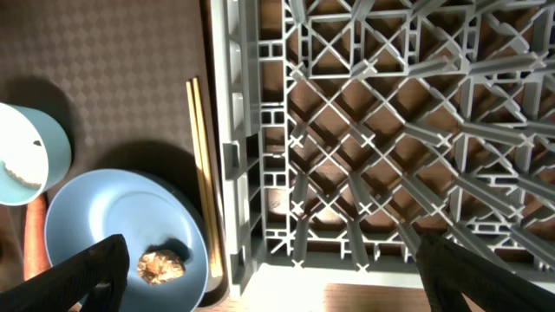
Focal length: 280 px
In this image, the light-blue cup near (x=29, y=118) sits on the gripper's left.
Only counting the approach direction, the light-blue cup near (x=29, y=118) is forward of the fingertip plane by 0.22 m.
